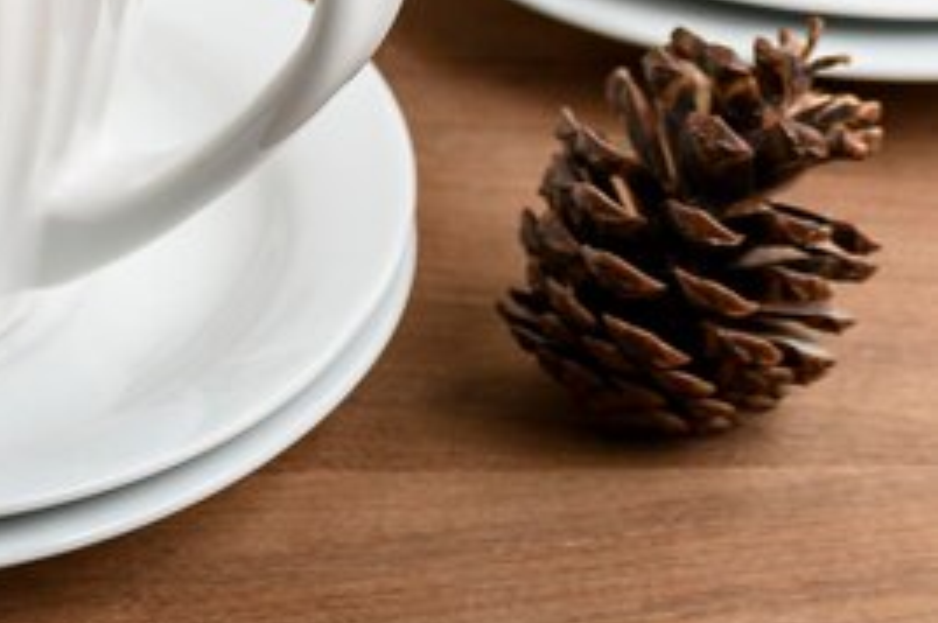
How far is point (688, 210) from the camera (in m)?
0.75
